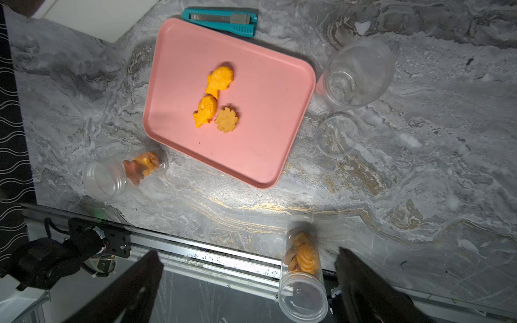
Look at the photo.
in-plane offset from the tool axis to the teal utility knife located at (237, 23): Left 2.4 centimetres and up 14.2 centimetres
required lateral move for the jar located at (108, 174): Left
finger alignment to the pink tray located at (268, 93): Right 2.9 centimetres and up 4.0 centimetres
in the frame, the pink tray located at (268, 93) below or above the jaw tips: Above
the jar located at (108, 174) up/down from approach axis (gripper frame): Down 6.3 centimetres
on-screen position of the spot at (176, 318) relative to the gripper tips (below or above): Below
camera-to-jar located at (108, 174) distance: 29.0 centimetres
